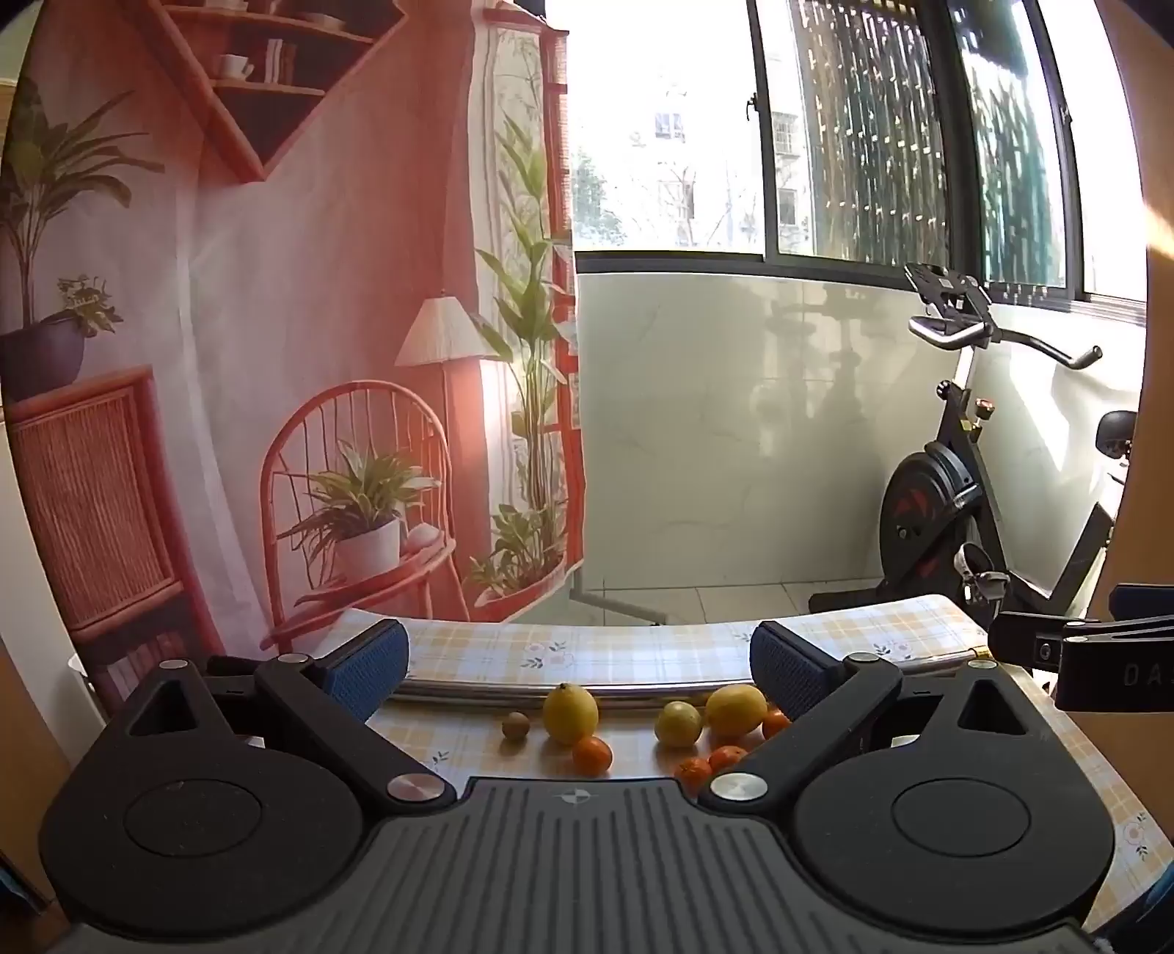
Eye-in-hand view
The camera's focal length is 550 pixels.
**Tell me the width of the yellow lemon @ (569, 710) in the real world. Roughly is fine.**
5 cm

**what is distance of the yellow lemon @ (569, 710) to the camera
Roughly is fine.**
49 cm

